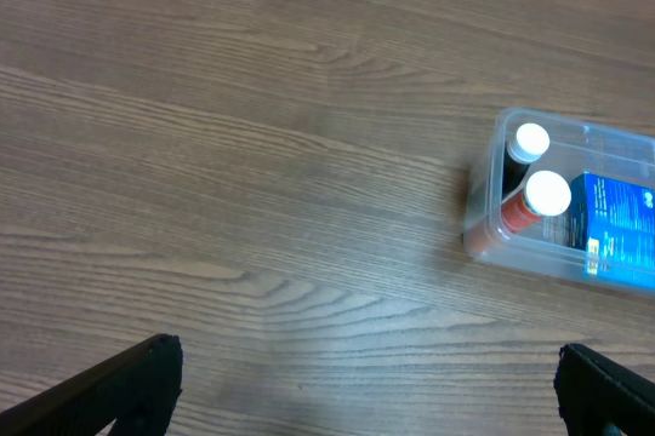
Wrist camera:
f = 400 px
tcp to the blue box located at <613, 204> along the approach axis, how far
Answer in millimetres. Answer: 309 mm more.
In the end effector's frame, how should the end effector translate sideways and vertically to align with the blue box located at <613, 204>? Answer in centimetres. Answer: You'd move 26.0 cm to the right and 9.6 cm down.
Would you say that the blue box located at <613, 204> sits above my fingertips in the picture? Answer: Yes.
